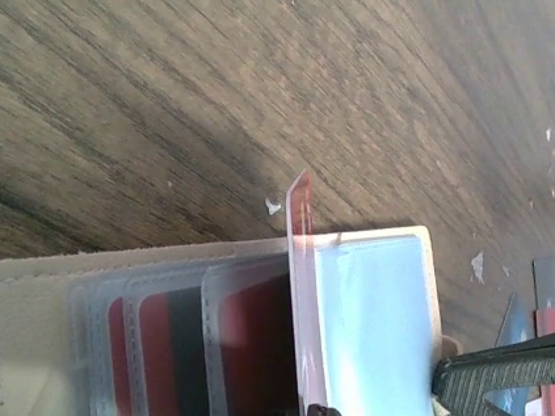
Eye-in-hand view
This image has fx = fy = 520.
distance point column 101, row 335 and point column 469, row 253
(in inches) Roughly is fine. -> My estimate is 8 inches.
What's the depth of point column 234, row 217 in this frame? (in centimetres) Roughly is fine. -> Point column 234, row 217 sits about 13 centimetres away.
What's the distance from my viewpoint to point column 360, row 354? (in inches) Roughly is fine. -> The depth is 6 inches.
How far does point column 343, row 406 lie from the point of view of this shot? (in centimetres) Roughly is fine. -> Close to 14 centimetres.
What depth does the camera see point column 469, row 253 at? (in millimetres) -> Maybe 239 millimetres.
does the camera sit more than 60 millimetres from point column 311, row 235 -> yes
